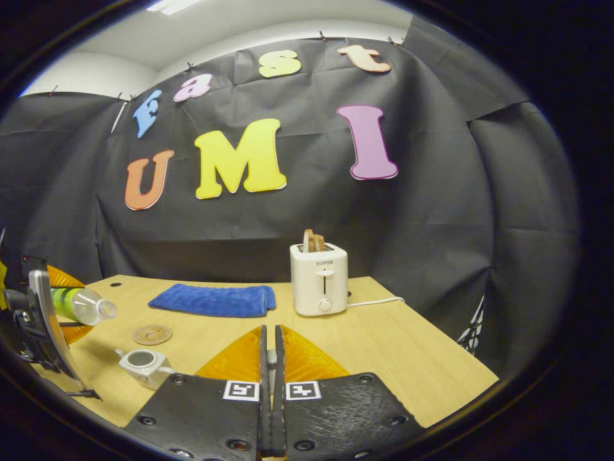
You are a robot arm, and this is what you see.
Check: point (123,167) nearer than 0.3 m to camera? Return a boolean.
False
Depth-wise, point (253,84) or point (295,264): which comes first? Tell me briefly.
point (295,264)
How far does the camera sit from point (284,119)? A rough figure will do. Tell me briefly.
Roughly 0.64 m from the viewpoint.
